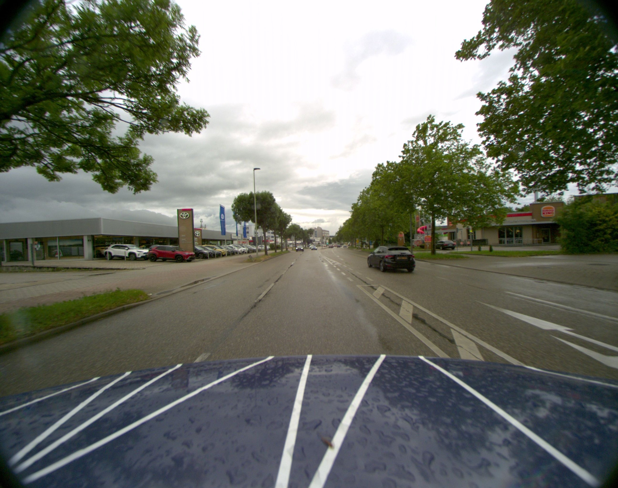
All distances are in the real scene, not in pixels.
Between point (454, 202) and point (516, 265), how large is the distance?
23.1 feet

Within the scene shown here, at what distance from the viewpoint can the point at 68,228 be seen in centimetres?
2044

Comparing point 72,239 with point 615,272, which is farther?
point 72,239

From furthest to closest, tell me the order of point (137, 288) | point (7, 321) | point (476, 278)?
point (476, 278) > point (137, 288) > point (7, 321)

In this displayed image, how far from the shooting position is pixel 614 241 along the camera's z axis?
16.0m

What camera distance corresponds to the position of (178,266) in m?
17.8

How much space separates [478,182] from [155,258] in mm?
29151

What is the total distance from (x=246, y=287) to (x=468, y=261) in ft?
56.2

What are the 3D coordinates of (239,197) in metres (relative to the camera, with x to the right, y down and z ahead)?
(-8.51, -5.86, 26.29)

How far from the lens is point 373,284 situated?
8966 millimetres

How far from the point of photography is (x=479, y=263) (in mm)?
15665

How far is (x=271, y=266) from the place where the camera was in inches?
679

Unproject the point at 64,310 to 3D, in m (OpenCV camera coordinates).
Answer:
(-6.01, 1.57, 5.31)

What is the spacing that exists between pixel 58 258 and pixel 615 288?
38051 millimetres

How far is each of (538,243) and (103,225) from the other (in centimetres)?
5823

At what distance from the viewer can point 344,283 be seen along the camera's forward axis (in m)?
9.31

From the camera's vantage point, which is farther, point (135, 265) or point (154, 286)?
point (135, 265)

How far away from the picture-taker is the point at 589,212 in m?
17.9

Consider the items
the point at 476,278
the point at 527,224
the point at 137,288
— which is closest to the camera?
the point at 137,288

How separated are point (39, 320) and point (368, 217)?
32901 mm

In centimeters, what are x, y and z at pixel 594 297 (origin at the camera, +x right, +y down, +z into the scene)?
(851, 154, 651)

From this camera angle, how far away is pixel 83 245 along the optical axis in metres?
21.2

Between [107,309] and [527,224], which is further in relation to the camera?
[527,224]
